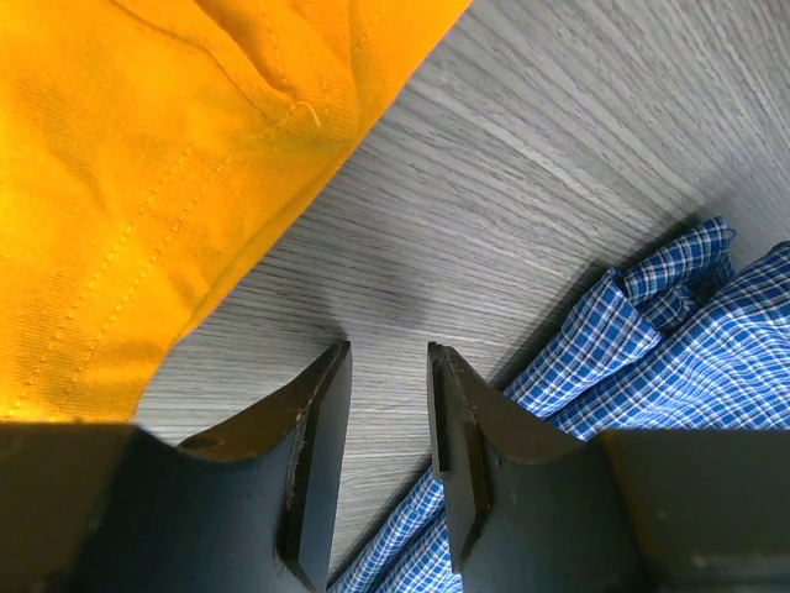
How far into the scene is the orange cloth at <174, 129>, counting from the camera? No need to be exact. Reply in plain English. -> From the lens, the orange cloth at <174, 129> is about 8cm away.
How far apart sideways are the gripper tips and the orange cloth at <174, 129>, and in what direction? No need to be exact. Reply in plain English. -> I need to move sideways to line up with the orange cloth at <174, 129>, and the move is 3cm to the left.
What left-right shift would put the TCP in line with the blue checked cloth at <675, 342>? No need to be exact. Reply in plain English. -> The side offset from the fingertips to the blue checked cloth at <675, 342> works out to 10cm to the right.
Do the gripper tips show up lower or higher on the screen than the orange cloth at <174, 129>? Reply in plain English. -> The gripper tips are lower in the photo.
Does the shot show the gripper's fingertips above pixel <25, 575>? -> Yes.
